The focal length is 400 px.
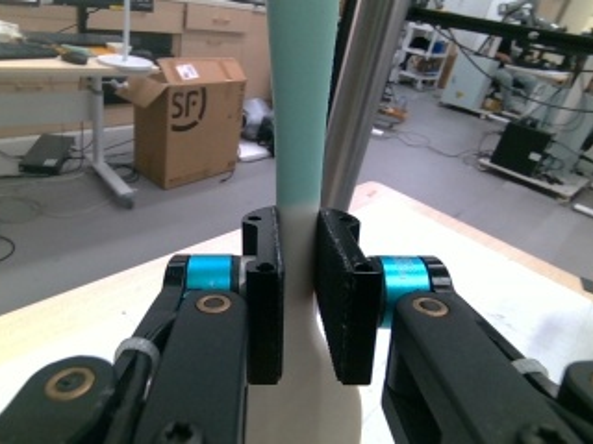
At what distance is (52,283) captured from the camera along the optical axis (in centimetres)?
130.8

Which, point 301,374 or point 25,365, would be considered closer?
point 301,374

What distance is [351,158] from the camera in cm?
17.9

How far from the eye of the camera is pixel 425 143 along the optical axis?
3.790m

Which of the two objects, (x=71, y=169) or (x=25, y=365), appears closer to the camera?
(x=25, y=365)

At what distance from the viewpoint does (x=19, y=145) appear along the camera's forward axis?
2130 mm

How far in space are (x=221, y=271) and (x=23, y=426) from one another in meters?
0.040

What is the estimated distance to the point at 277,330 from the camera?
77 mm

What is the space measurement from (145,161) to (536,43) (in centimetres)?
171.9

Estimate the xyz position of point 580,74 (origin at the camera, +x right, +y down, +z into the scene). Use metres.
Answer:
(2.078, -1.083, 3.152)

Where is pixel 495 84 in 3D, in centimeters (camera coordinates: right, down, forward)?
(249.5, -174.2, 531.0)

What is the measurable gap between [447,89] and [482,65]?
18.88 inches

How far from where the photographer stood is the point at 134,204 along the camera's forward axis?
185.8 cm

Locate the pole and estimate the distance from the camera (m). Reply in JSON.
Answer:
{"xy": [362, 91], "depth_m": 0.165}

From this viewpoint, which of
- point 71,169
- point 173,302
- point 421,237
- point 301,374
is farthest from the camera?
point 71,169

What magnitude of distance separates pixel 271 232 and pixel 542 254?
2.584 metres

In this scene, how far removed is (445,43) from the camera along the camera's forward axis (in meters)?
5.914

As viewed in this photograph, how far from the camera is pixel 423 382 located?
61 millimetres
